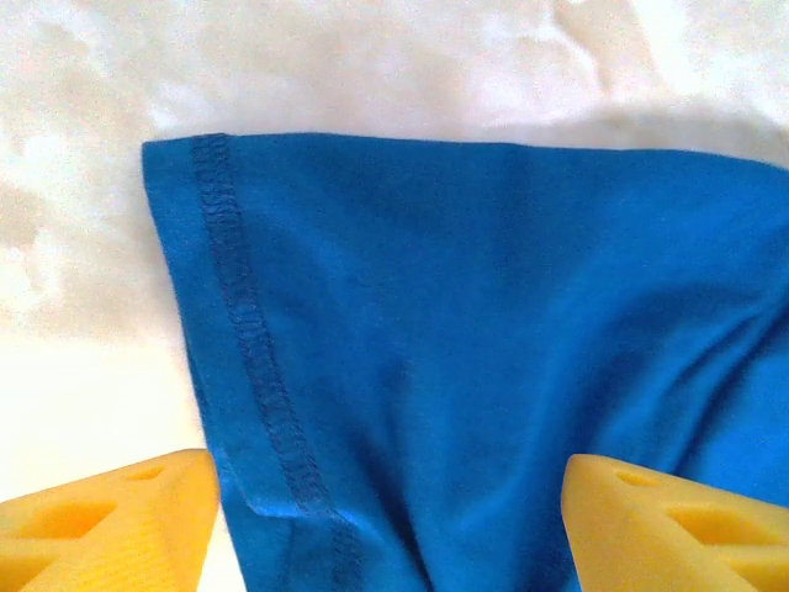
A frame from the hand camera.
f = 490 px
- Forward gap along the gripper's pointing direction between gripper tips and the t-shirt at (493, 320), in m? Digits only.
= 0.053
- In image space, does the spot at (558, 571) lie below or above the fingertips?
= below
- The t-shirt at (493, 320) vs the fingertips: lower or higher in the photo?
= higher
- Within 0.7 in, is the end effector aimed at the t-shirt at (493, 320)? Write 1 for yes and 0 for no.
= 0
